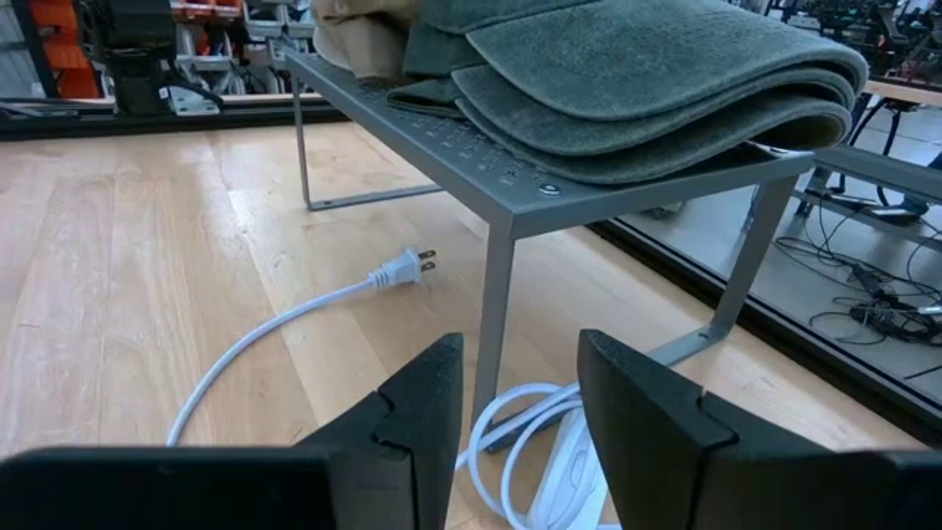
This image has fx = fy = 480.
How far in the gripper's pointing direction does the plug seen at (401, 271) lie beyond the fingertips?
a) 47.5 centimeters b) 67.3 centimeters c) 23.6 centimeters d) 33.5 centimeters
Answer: c
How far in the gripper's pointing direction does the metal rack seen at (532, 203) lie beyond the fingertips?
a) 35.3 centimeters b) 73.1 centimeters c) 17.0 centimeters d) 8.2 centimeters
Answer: d
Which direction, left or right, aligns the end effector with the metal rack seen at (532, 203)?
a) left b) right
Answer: b
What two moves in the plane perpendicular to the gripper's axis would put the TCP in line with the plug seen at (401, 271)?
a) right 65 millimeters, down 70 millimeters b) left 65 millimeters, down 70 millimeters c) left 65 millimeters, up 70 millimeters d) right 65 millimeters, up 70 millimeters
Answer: b
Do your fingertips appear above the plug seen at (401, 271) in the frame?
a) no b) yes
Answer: a
